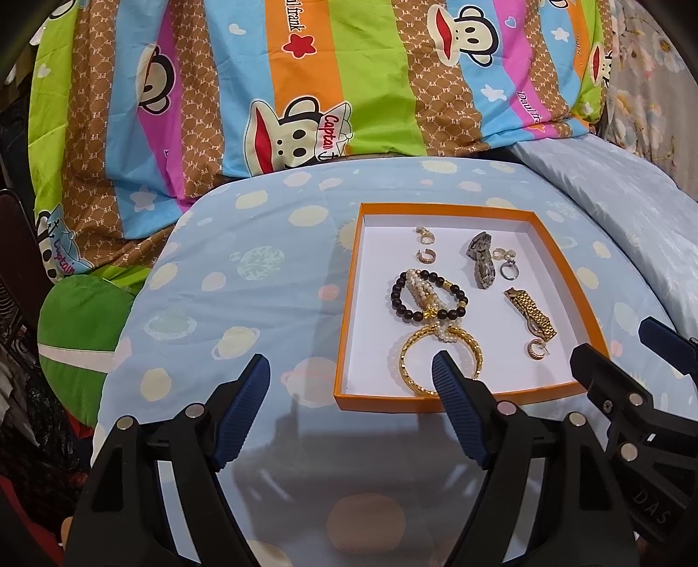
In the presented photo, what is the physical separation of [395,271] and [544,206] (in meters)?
0.28

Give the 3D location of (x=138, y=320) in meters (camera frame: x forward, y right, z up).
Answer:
(0.231, -0.236, -0.042)

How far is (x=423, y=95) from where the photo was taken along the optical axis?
444 millimetres

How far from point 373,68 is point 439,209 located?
0.38 metres

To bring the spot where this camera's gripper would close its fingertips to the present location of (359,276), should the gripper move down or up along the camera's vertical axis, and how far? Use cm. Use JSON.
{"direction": "up", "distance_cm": 4.1}

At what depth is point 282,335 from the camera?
0.21m

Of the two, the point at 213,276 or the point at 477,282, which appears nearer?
the point at 477,282

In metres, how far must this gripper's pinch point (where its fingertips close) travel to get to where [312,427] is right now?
0.07

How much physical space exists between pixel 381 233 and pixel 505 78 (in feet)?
1.88

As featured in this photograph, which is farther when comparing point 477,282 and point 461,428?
point 477,282

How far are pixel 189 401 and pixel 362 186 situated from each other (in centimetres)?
33.7

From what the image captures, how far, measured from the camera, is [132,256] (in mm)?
410

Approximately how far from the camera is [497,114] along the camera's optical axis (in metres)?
0.44

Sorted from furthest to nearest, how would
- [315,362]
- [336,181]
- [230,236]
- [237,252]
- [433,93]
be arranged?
[433,93] > [336,181] > [230,236] > [237,252] > [315,362]

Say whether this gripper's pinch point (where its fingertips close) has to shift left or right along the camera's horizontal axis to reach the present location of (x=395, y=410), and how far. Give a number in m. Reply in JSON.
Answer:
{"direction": "right", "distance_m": 0.030}

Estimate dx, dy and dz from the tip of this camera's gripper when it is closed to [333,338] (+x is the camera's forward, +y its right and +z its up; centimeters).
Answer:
(7.6, -1.1, -0.8)

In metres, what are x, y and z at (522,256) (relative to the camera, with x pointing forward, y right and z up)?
(0.248, 0.191, 0.030)

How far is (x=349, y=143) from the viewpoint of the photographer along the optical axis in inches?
17.99

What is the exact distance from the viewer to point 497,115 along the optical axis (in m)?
0.44

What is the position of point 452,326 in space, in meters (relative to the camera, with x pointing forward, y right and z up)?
(0.193, 0.079, -0.032)

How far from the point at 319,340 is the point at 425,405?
0.10 meters

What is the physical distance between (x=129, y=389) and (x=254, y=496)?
15.8 centimetres

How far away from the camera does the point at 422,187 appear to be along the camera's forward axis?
14.11 inches

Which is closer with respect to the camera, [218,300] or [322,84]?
[218,300]

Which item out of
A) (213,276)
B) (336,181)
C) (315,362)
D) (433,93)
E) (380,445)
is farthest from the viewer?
(433,93)

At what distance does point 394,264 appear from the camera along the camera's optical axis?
255 millimetres

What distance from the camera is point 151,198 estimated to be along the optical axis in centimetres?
44.3
